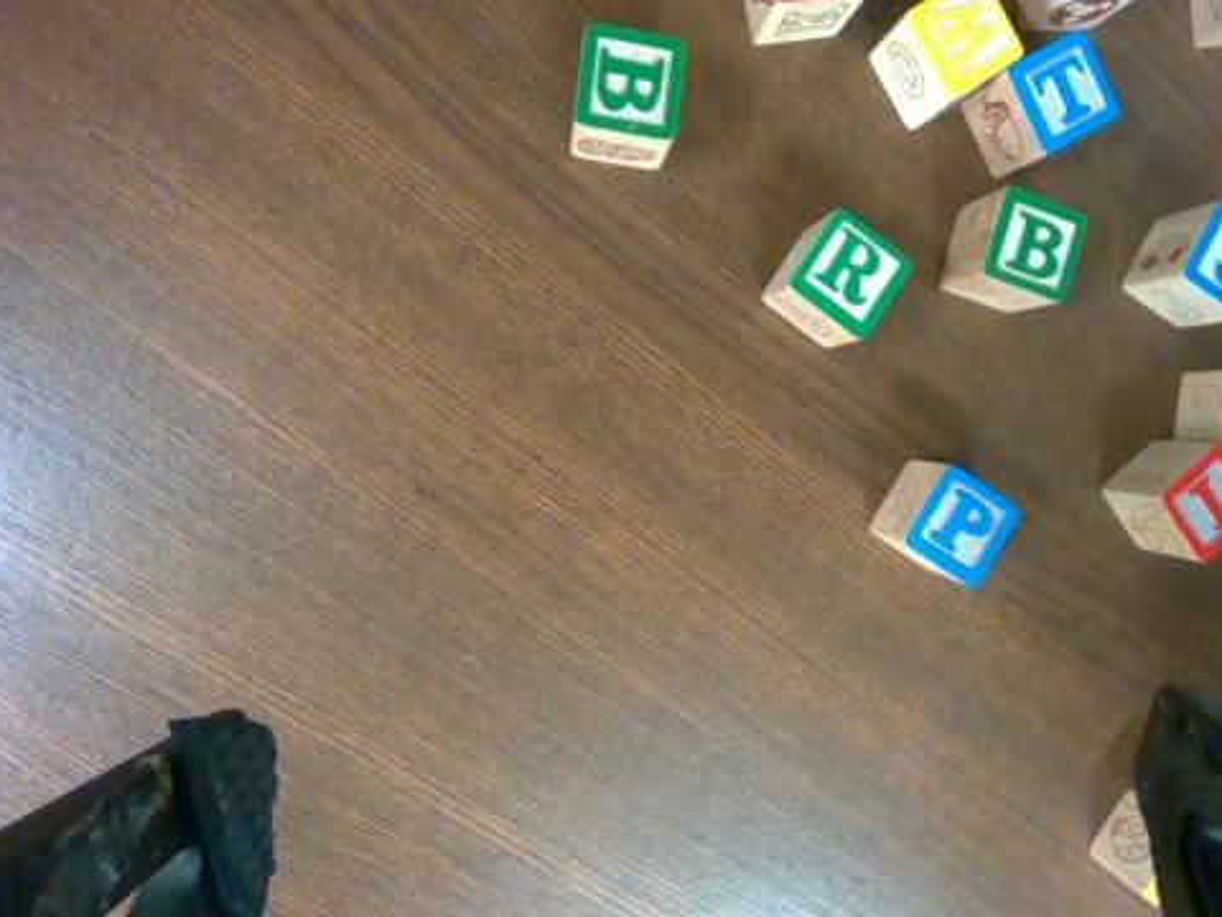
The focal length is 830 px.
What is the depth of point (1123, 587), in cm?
31.0
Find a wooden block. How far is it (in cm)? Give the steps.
Location: (1185, 505)
Edges: (1148, 449), (1219, 552)
Apparent size = sqrt((1219 - 1148)^2 + (552 - 449)^2) = 125 px
Physical size: about 4.2 cm
Depth = focal length * physical size / apparent size = 830 * 4.2 / 125 = 27.9 cm
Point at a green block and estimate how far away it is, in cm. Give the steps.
Location: (1039, 238)
Edges: (1021, 289), (1050, 202)
Apparent size = sqrt((1050 - 1021)^2 + (289 - 202)^2) = 92 px
Physical size: about 2.9 cm
Depth = focal length * physical size / apparent size = 830 * 2.9 / 92 = 26.2 cm
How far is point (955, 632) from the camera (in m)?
0.30
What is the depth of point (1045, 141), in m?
0.26
